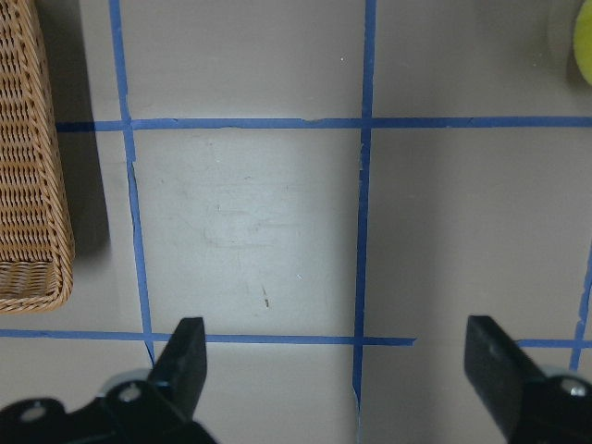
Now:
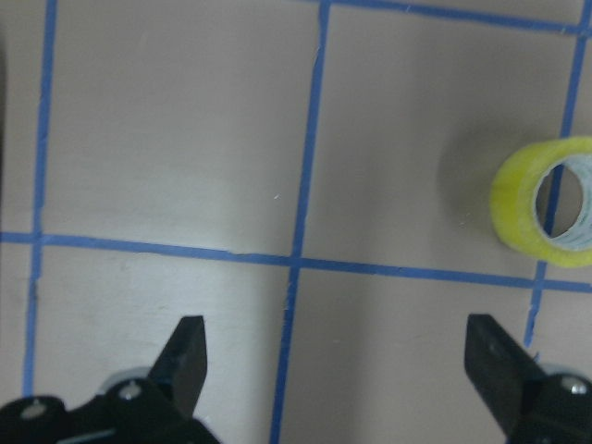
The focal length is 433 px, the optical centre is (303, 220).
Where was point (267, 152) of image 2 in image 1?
[331, 12]
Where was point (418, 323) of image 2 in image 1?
[491, 172]
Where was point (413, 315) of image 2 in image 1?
[485, 165]
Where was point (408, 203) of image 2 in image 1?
[477, 50]
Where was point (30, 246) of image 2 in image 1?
[122, 132]
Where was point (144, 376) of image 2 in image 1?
on the gripper
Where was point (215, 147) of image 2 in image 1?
[279, 13]
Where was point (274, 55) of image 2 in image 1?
out of view
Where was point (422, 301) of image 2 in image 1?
[494, 149]
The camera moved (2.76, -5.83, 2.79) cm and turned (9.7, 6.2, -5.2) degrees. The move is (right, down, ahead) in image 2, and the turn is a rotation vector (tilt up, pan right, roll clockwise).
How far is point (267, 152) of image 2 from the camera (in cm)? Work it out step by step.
Match in image 1: (331, 12)
Lens distortion: small
With the camera's turn undone = (331, 12) rotated by (-9.7, -6.2, 5.2) degrees = (298, 98)
Shift in y = 98 - 152 = -54 px
Pixels from centre = 98 - 220 = -122 px
Depth = (focal length * move down - pixels from centre * move ahead) / shift = (433 * (-5.83) - (-122) * 2.79) / (-54) = (-2524.39 - (-340.38)) / (-54) = -2184.01 / (-54) = 40.4 cm
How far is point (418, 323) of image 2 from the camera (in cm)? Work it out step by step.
Match in image 1: (491, 172)
Lens distortion: small
With the camera's turn undone = (491, 172) rotated by (-9.7, -6.2, 5.2) degrees = (438, 260)
Shift in y = 260 - 323 = -63 px
Pixels from centre = 260 - 220 = 40 px
Depth = (focal length * move down - pixels from centre * move ahead) / shift = (433 * (-5.83) - 40 * 2.79) / (-63) = (-2524.39 - 111.6) / (-63) = -2635.99 / (-63) = 41.8 cm
